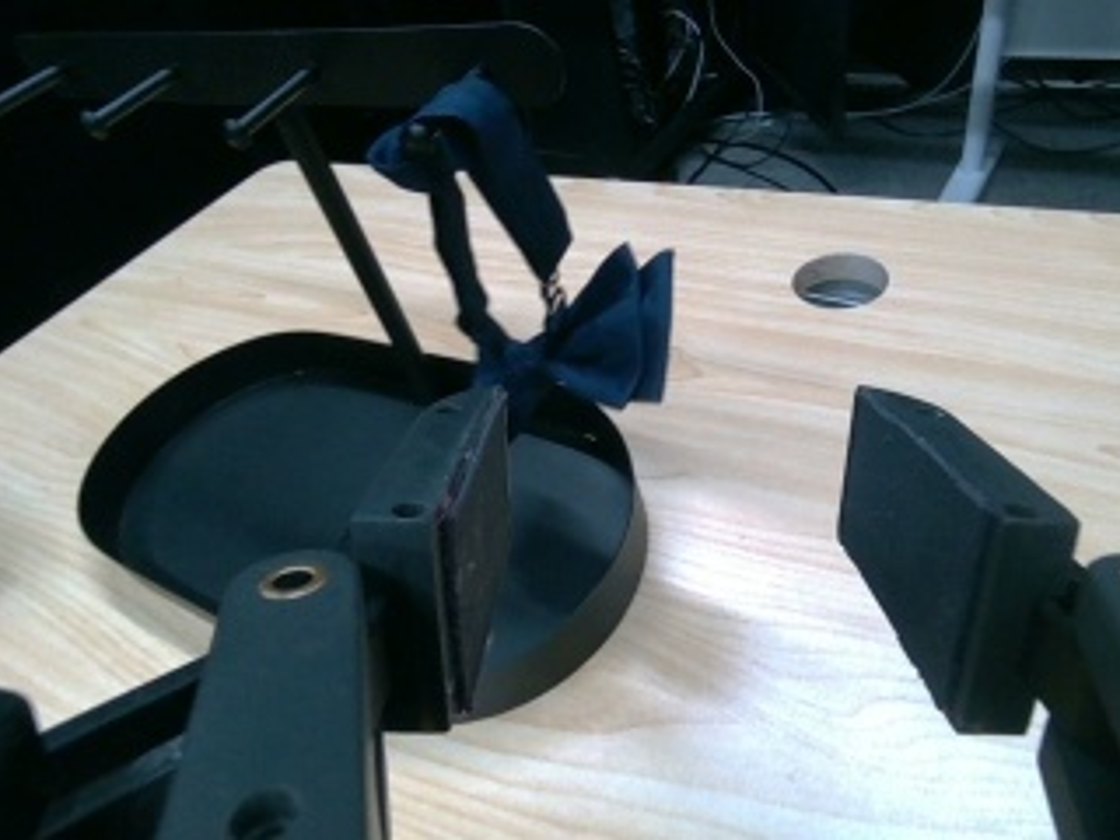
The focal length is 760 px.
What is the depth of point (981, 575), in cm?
7.6
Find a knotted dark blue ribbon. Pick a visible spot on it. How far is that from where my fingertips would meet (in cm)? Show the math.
Where the fingertips would meet: at (674, 478), depth ≈ 11.2 cm
Knotted dark blue ribbon: at (596, 351), depth ≈ 24.6 cm
Forward = object depth - fingertip depth = 24.6 - 11.2 = 13.4 cm
Right of the fingertips ≈ -1.4 cm
Down from the fingertips ≈ -3.1 cm
Distance = sqrt(forward^2 + right^2 + down^2) = sqrt(13.4^2 + (-1.4)^2 + (-3.1)^2) = 13.8 cm
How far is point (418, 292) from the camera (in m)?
0.49
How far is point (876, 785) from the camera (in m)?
0.23
